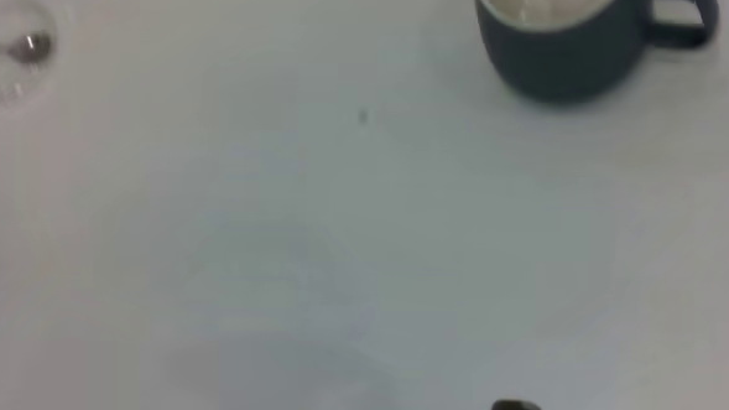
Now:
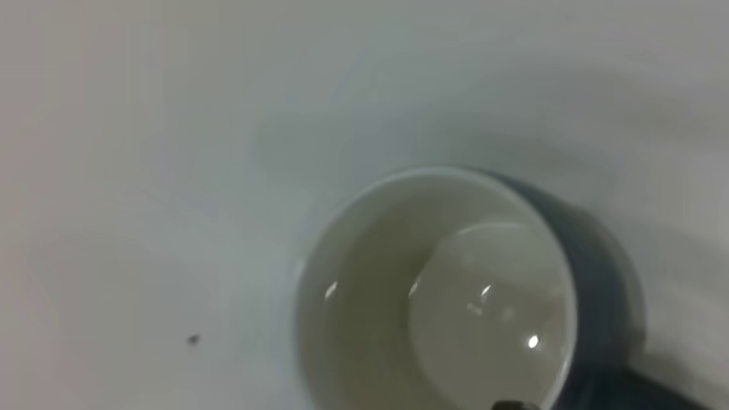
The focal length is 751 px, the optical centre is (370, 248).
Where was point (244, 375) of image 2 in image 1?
[404, 120]
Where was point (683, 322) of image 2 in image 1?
[677, 0]
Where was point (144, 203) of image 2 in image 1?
[309, 45]
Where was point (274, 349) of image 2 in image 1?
[423, 98]
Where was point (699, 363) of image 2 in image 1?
[691, 17]
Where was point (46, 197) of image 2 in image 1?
[231, 64]
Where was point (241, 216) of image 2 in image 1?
[384, 29]
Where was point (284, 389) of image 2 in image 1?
[434, 118]
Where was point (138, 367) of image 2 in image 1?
[324, 141]
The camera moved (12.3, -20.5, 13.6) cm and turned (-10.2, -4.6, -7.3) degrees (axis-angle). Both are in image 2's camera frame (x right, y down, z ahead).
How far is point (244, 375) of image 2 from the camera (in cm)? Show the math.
Match in image 1: (404, 120)
Lens distortion: small
Without the rotation = (404, 120) rotated by (10.2, 4.6, 7.3) degrees = (494, -15)
Disparity in y = -15 − 375 = -390 px
Pixels from centre = -15 − 248 = -263 px
Depth = (focal length × move down − pixels from centre × move ahead) ÷ disparity = (751 × (-20.5) − (-263) × 13.6) ÷ (-390) = (-15395.5 − (-3576.8)) ÷ (-390) = -11818.7 ÷ (-390) = 30.3 cm
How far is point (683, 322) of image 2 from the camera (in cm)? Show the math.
Match in image 1: (677, 0)
Lens distortion: small
Without the rotation = (677, 0) rotated by (10.2, 4.6, 7.3) degrees = (819, -121)
Disparity in y = -121 − 322 = -443 px
Pixels from centre = -121 − 248 = -369 px
Depth = (focal length × move down − pixels from centre × move ahead) ÷ disparity = (751 × (-20.5) − (-369) × 13.6) ÷ (-443) = (-15395.5 − (-5018.4)) ÷ (-443) = -10377.1 ÷ (-443) = 23.4 cm
